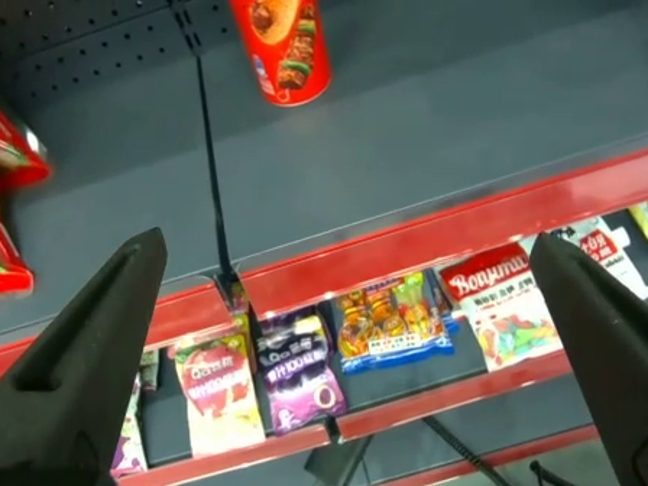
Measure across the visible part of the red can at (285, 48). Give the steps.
True size ≈ 6.3 cm
Edges: (249, 55), (324, 42)
Size in pixels = √((324 - 249)² + (55 - 42)²) = 76 px
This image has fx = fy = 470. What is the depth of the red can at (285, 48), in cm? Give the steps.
Distance = focal length · true size / size in pixels = 470 · 6.3 / 76 = 39.0 cm
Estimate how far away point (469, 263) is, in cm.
69.9
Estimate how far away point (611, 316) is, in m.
0.094
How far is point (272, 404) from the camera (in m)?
0.681
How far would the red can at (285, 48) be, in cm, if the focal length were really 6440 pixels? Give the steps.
Distance = focal length · true size / size in pixels = 6440 · 6.3 / 76 = 533.8 cm
